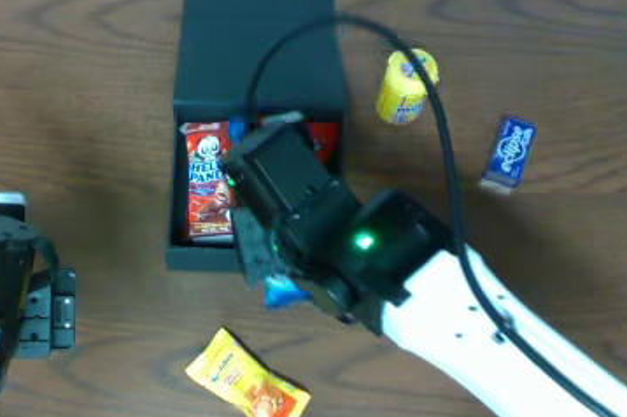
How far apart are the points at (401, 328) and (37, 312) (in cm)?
28.7
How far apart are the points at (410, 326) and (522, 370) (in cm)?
6.5
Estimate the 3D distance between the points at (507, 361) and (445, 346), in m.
0.034
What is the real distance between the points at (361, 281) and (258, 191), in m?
0.108
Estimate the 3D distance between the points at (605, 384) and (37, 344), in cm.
40.1
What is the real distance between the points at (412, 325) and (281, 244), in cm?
16.8
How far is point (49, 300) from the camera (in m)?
0.622
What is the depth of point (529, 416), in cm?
43.8
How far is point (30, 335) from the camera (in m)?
0.629
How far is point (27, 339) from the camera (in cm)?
62.9
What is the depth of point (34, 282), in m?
0.617
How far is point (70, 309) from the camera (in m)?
0.647
